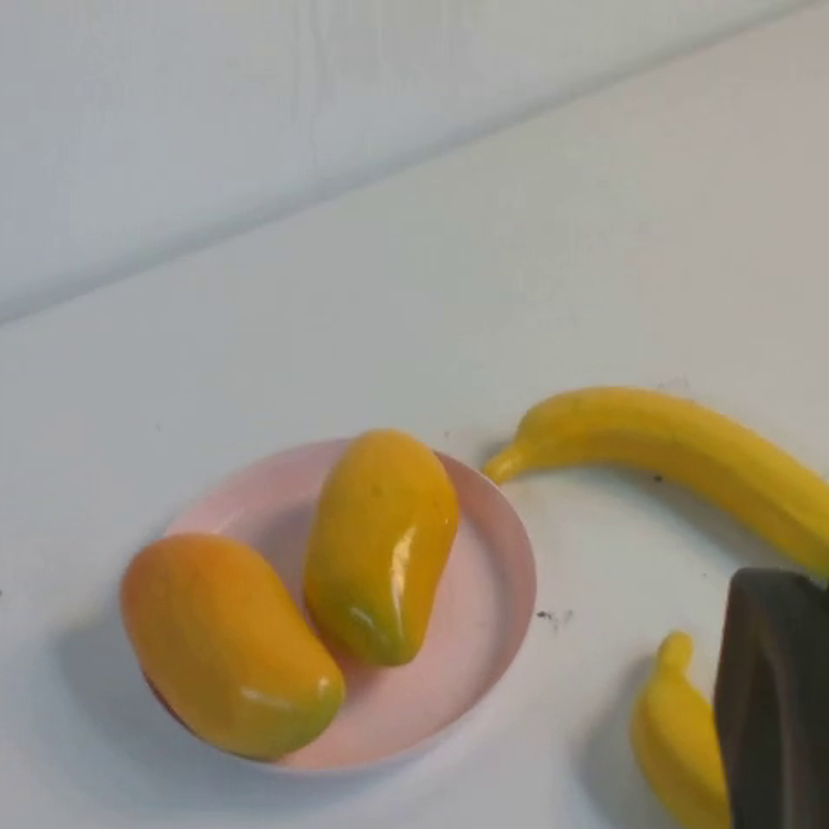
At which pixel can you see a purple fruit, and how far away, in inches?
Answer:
I can't see the purple fruit here.
Looking at the mango seen at 225,643, how wide is it? Reply in plain English.
Answer:
The mango seen at 225,643 is approximately 2.5 inches in width.
